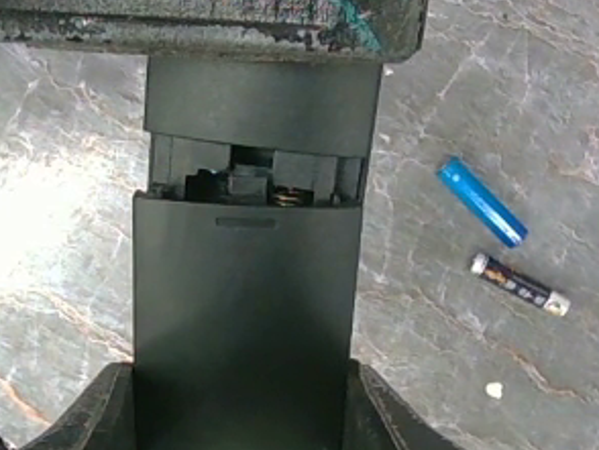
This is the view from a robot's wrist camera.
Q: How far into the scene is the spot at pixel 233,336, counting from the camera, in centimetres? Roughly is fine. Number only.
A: 14
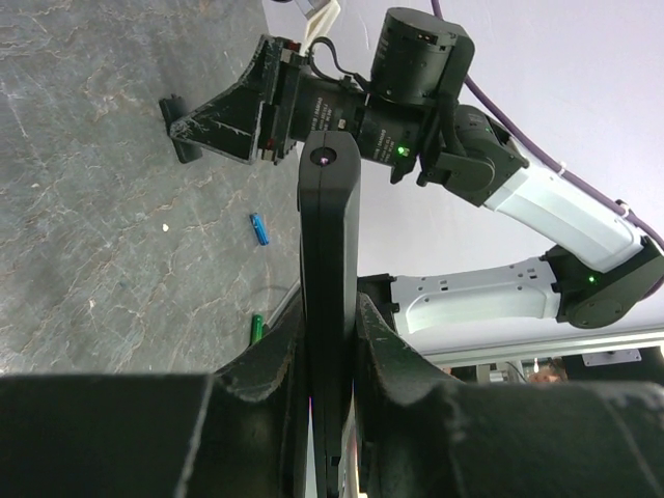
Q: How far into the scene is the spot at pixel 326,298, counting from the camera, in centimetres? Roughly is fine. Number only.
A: 10
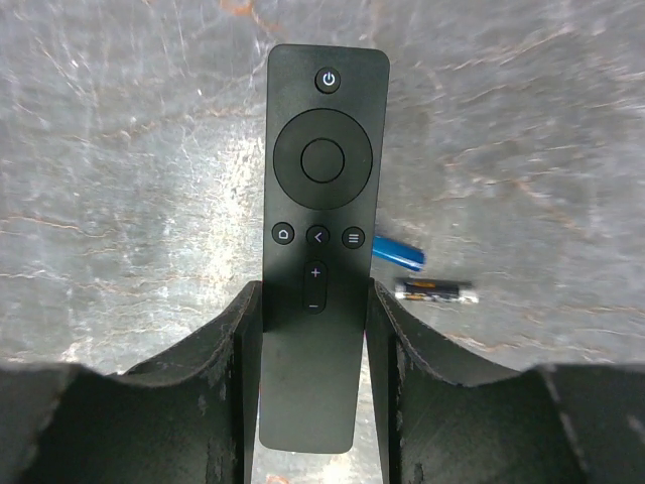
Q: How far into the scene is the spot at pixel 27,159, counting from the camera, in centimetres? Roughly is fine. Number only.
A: 22
